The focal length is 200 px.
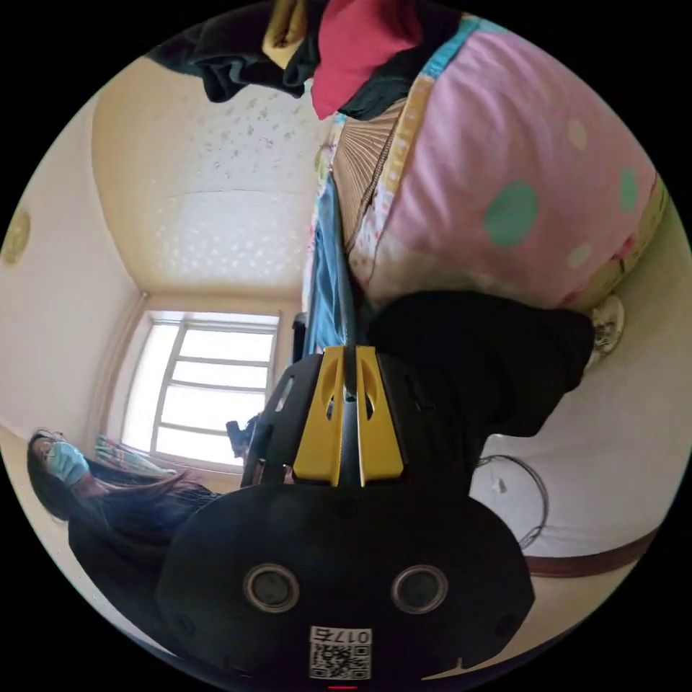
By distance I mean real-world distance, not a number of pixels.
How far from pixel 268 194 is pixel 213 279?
128.1 centimetres

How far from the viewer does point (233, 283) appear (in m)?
2.158

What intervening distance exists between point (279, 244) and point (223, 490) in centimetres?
241.4

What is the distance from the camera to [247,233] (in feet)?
5.318

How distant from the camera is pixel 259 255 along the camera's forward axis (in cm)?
186.7

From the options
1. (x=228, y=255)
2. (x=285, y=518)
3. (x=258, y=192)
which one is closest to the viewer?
(x=285, y=518)

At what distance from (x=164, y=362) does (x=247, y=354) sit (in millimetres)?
1153

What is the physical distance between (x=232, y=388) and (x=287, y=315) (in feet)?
3.463

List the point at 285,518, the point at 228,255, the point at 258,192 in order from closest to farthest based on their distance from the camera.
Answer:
the point at 285,518 < the point at 258,192 < the point at 228,255

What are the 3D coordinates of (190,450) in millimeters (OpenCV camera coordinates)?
(-1633, 1006, 1635)

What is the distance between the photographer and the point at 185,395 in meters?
1.882

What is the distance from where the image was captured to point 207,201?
4.066 ft

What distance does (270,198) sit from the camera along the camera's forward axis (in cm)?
135.5

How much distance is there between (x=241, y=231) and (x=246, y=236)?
6.8 centimetres

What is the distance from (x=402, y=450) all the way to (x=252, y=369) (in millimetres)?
2405

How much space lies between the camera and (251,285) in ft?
7.296

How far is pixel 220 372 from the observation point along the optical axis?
2.099m

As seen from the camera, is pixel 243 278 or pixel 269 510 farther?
pixel 243 278

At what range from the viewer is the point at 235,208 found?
137.3 cm

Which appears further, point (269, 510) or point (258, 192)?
point (258, 192)

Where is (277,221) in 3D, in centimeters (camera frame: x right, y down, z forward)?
(-62.6, -120.7, 156.0)

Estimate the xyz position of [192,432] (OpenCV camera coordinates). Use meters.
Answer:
(-1.649, 0.833, 1.726)

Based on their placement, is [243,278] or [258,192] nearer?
[258,192]
